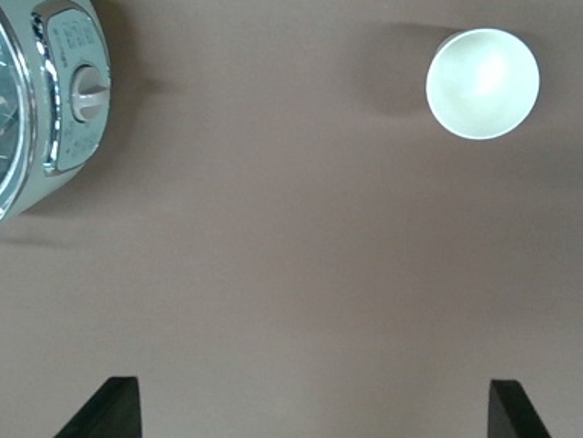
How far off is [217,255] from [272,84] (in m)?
0.17

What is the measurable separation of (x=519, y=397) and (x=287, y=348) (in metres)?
0.48

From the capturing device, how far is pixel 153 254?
577mm

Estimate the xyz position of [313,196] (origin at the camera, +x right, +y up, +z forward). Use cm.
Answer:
(2.1, 2.1, 53.2)

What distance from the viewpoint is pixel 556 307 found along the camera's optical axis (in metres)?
0.55

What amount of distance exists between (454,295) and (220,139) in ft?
0.86

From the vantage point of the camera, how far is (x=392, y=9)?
458mm

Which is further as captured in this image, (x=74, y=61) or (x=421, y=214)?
(x=421, y=214)

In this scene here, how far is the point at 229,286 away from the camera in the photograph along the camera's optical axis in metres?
0.58

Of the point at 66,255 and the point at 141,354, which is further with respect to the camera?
the point at 141,354

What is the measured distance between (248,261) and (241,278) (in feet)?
0.06

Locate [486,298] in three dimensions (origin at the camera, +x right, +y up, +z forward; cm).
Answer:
(18.6, -7.6, 55.4)

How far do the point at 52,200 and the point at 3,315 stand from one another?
0.15 meters

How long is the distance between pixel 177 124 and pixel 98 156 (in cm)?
8.0

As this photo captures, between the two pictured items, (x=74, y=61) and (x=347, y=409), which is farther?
(x=347, y=409)

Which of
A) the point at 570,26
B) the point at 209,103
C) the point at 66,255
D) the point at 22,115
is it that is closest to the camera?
the point at 22,115

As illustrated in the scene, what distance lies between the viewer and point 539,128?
1.580 ft

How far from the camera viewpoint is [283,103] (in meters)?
0.50

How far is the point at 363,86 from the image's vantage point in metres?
0.49

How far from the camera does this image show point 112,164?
54.4cm

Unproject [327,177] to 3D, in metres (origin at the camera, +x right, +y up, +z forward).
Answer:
(0.033, 0.037, 0.524)

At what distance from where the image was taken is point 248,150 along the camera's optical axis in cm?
52.2

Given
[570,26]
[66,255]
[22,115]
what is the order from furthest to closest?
[66,255] → [570,26] → [22,115]
